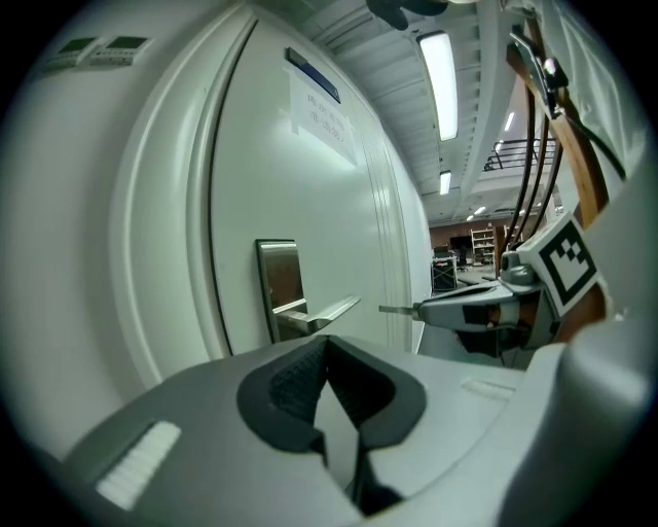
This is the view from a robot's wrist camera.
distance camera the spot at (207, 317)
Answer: ~14.3 centimetres
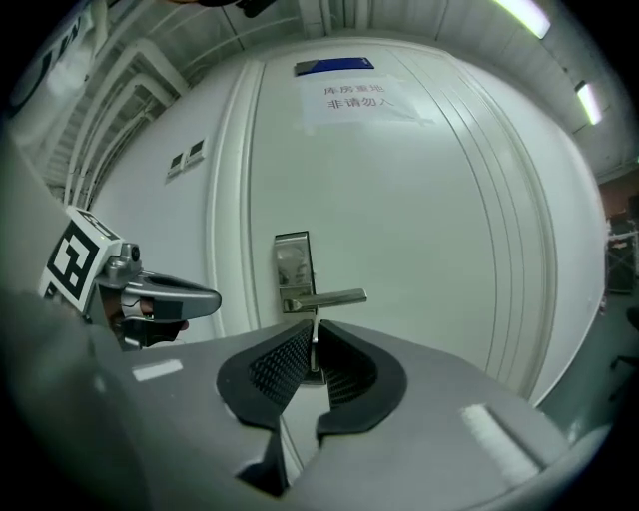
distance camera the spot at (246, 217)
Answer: ~30.3 centimetres
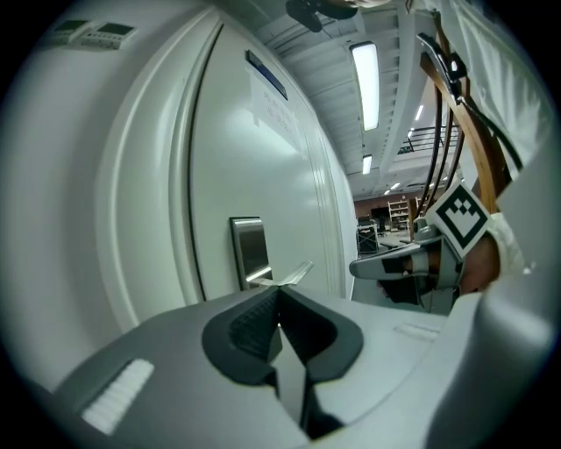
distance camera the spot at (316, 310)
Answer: ~6.4 centimetres
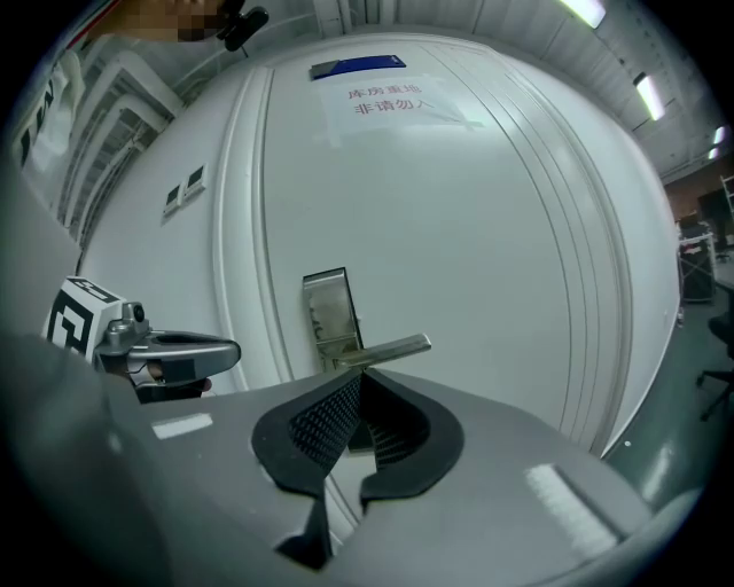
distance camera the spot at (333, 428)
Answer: ~7.1 centimetres
